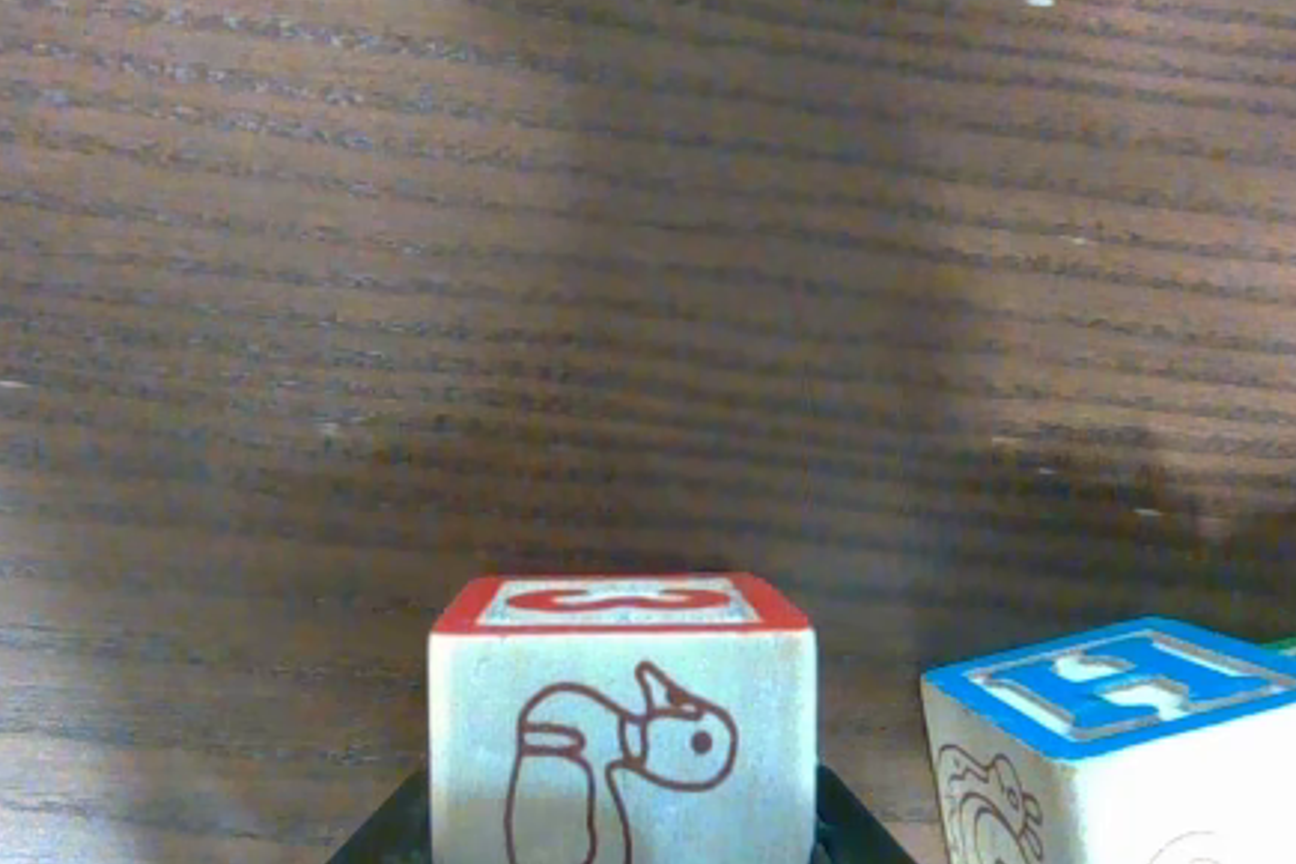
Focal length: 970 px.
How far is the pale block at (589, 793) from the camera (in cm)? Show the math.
Actual span ≈ 3.0 cm
Opposite edges: (433, 793), (814, 793)
Span in the image = 814 - 433 = 381 px
Distance = focal length · actual span / span in the image = 970 · 3.0 / 381 = 7.6 cm
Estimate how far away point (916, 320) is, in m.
0.11
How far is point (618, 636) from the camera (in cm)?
7.6
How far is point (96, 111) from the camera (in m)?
0.09
